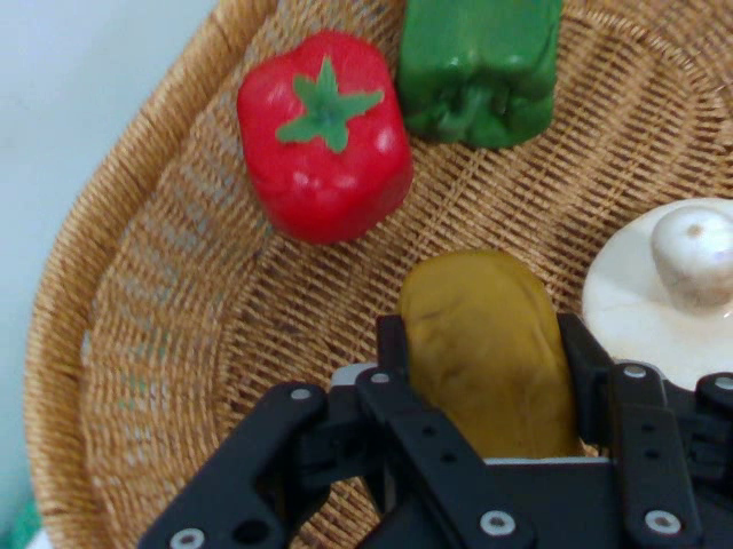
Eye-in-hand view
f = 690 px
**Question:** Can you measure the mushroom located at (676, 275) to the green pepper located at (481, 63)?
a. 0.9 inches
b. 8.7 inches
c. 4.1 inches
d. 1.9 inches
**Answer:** c.

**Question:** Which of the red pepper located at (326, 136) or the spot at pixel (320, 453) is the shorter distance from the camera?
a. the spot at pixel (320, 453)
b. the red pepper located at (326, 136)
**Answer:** a.

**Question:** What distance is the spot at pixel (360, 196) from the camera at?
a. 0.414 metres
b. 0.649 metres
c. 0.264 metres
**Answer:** c.

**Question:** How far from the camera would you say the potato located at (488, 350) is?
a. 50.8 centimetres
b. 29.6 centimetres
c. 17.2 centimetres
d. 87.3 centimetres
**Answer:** c.

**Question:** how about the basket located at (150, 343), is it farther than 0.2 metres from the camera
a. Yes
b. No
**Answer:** a.

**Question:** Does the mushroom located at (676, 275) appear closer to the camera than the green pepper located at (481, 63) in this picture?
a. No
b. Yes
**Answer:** b.

